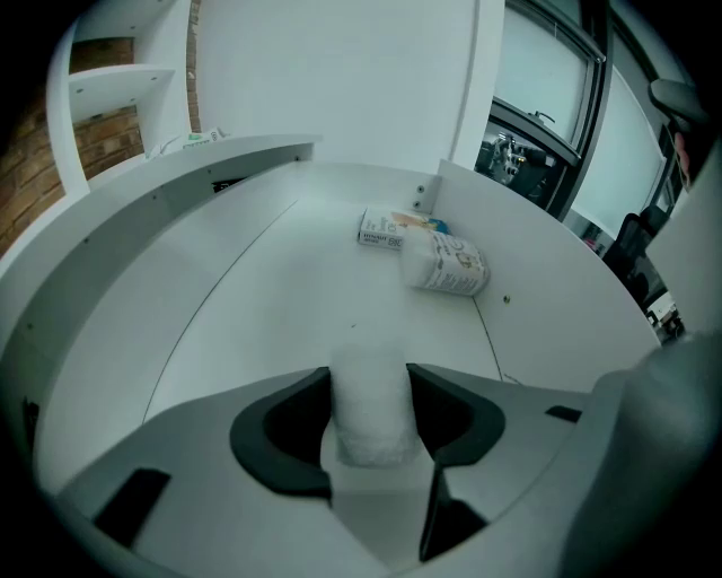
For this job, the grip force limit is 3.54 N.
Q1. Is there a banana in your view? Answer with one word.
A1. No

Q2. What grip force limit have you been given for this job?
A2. 3.54 N

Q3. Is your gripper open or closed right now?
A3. Partly open, around a white object

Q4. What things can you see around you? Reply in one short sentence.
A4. I can see a small box, a white labelled bottle, a white object between my gripper's jaws, white shelving, a brick wall and windows.

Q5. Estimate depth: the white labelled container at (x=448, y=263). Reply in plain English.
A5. Estimated at 0.147 m.

